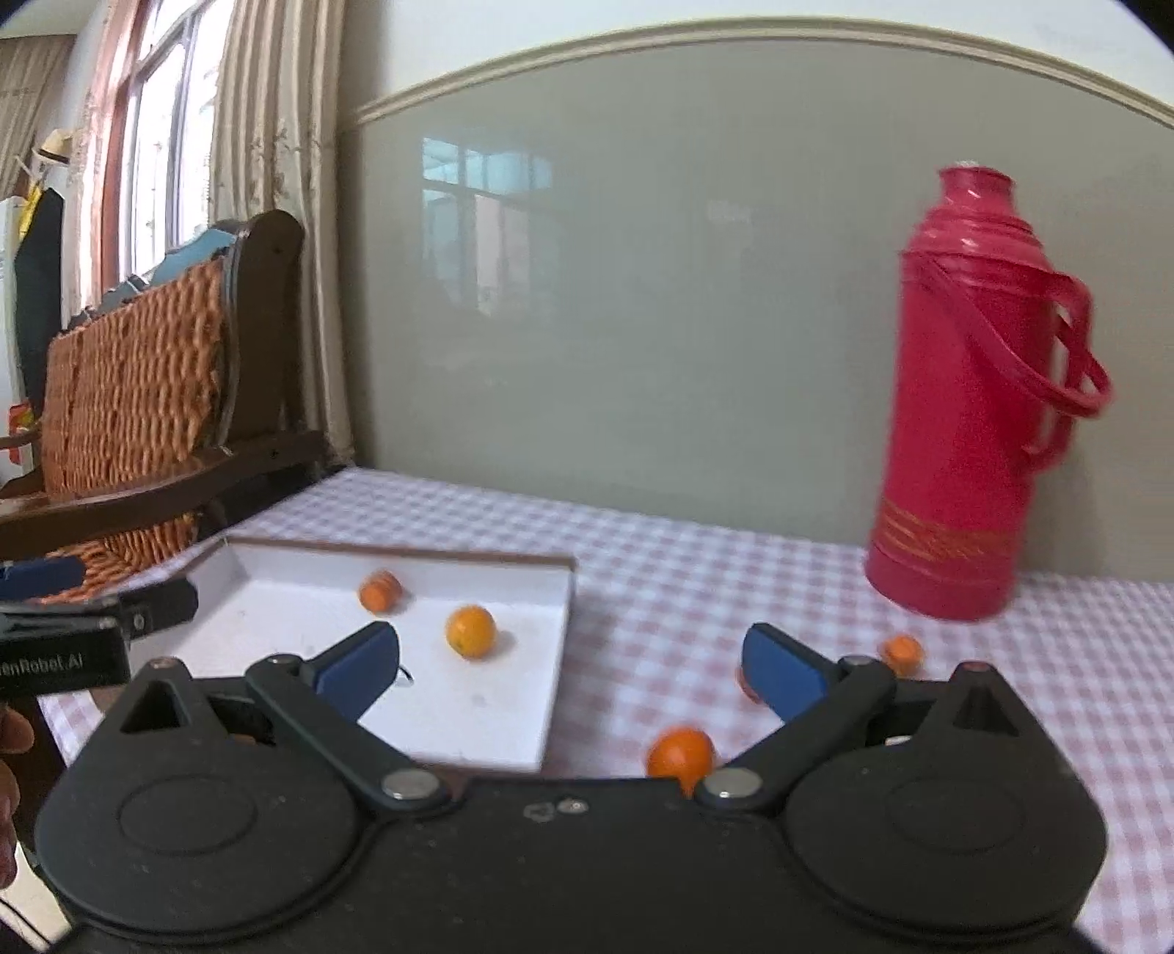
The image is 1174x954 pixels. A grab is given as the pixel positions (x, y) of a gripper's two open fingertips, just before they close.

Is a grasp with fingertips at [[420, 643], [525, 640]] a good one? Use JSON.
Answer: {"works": true}

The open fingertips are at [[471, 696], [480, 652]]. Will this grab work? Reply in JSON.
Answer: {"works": false, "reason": "finger_hits_object"}

